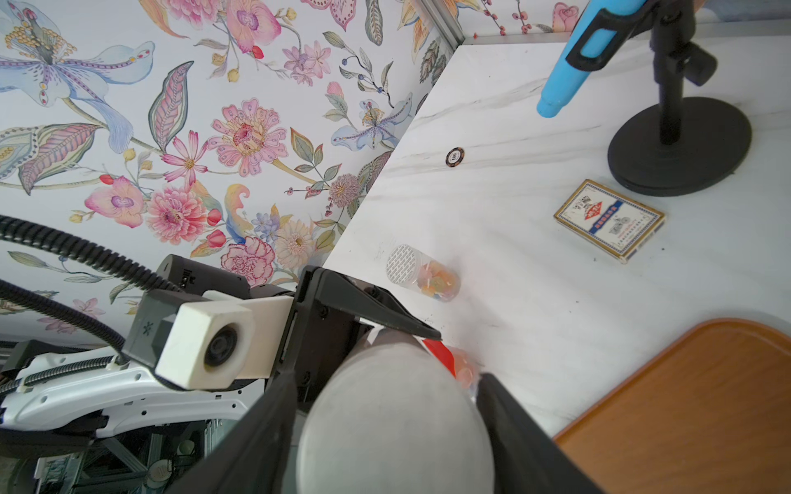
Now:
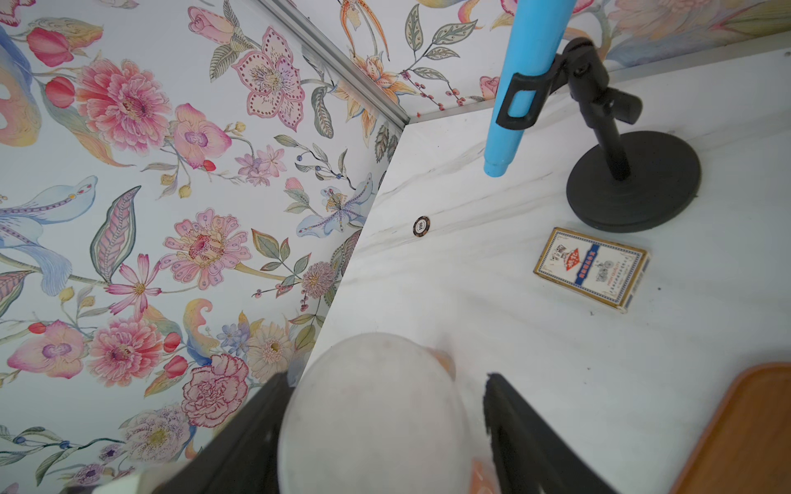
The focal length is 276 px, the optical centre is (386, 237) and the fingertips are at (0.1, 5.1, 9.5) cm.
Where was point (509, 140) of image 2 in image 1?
[571, 81]
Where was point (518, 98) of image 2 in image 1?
[596, 36]
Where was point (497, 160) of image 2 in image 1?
[553, 100]
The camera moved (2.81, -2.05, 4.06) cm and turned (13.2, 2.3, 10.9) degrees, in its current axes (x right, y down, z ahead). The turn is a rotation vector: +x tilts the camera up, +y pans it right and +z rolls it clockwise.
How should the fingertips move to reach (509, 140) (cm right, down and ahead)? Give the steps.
Same point in image 1: (571, 81)
Lens distortion: small
Corrected for the turn = (571, 81) rotated by (-13.2, -2.3, -10.9) degrees = (515, 132)
Parallax in y = 132 - 140 = -8 px, too small to triangulate
Depth by eye: about 25.6 cm
Right of the camera: about 11.4 cm
Down from the camera: about -8.3 cm
From the fingertips = (right, down, depth) - fingertips = (11.4, -8.3, 25.6) - (0.1, 5.1, 9.5) = (11.3, -13.4, 16.1) cm
Between the fingers? no
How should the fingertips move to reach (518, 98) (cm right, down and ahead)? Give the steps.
Same point in image 1: (596, 36)
Lens distortion: small
Corrected for the turn = (596, 36) rotated by (-13.2, -2.3, -10.9) degrees = (524, 96)
Parallax in x = 524 - 518 = 6 px, too small to triangulate
Depth by eye: about 21.9 cm
Right of the camera: about 10.5 cm
Down from the camera: about -10.3 cm
From the fingertips = (right, down, depth) - fingertips = (10.5, -10.3, 21.9) - (0.1, 5.1, 9.5) = (10.4, -15.4, 12.4) cm
Between the fingers? no
